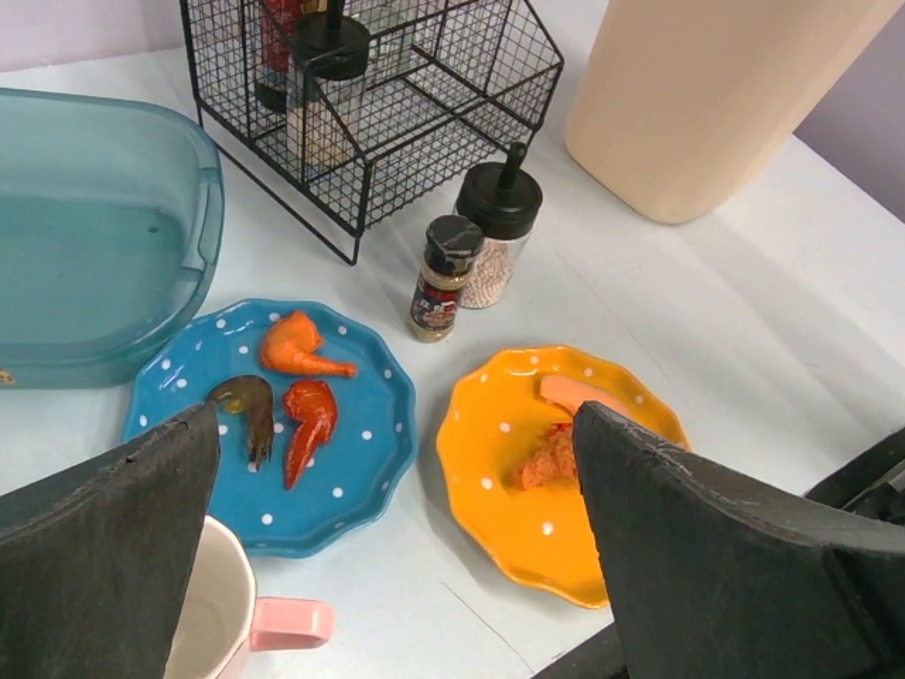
Query: How does the bottle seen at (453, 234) compare with the pink-handled mug in distance from the camera? Answer closer or farther.
Result: farther
Query: Which way across the photo must the bottle be dragged so that it reaches the pink-handled mug? Answer right or left.
Result: left
Query: In the picture, does the path from the bottle to the pink-handled mug go down or up?
Result: down
